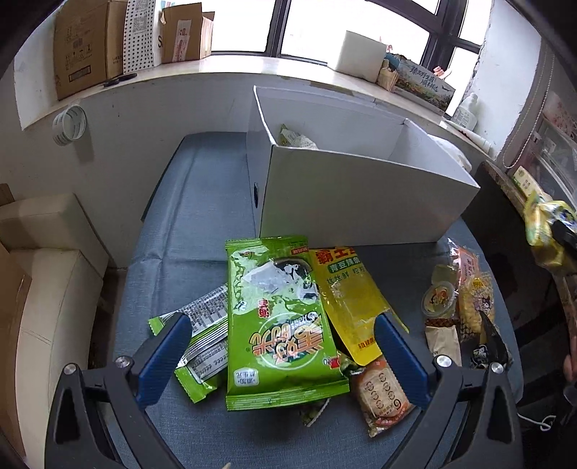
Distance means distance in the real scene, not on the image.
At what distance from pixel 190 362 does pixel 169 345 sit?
0.262 feet

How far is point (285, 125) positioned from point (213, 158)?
12.7 cm

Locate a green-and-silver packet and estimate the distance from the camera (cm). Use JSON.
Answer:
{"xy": [201, 338], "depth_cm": 15.5}

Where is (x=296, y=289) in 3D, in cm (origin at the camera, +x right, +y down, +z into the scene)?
(0.9, 3.0, 16.6)

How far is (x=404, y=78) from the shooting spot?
1.687ft

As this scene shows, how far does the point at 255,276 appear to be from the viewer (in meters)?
0.176

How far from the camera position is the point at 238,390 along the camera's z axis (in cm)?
11.9

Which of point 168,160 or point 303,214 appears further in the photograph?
point 168,160

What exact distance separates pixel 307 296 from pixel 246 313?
46 millimetres

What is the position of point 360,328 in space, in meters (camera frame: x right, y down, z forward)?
(0.064, 0.066, 0.170)

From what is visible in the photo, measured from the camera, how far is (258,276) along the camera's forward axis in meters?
0.176

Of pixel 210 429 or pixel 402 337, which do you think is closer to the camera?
pixel 402 337

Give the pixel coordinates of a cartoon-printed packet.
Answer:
(472, 306)

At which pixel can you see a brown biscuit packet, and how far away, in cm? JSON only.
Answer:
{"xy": [383, 393], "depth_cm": 14.4}

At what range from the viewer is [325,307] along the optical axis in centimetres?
17.7

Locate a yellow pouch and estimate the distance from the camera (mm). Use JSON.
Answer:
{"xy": [345, 288], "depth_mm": 194}

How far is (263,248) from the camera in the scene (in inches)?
7.77

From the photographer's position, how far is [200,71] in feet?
0.934

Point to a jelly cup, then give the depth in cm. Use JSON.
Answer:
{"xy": [437, 299], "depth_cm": 20.3}

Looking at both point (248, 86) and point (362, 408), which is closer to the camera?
point (362, 408)

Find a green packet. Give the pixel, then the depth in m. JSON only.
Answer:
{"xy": [277, 325], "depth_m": 0.148}

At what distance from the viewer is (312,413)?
12.4 centimetres

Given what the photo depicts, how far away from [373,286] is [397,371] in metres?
0.130
